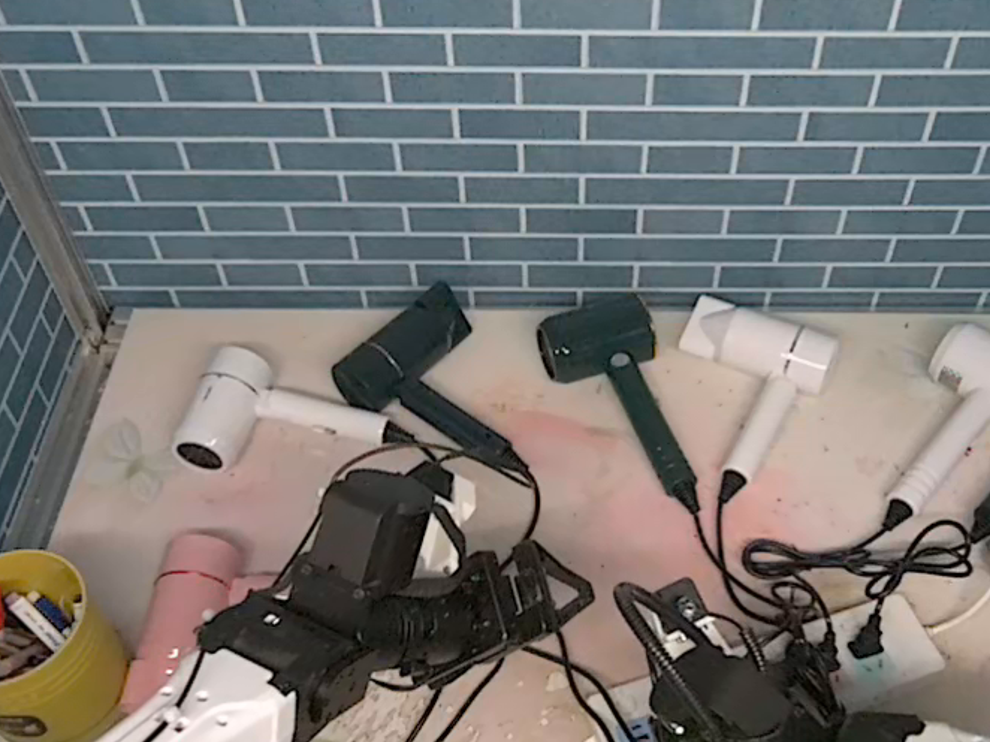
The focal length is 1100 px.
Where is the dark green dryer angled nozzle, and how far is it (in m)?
(389, 368), 1.114 m
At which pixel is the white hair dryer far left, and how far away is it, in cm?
(228, 397), 109.3 cm
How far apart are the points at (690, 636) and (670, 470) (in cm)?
33.3
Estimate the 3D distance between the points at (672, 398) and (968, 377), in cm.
29.9
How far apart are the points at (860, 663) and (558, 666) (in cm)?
25.7
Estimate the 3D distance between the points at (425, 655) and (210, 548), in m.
0.355
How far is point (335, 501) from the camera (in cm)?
64.7
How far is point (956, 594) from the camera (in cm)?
100.9
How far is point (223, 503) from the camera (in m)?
1.074
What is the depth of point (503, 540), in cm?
104.9
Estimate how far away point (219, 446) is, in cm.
106.5
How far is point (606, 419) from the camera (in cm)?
114.2
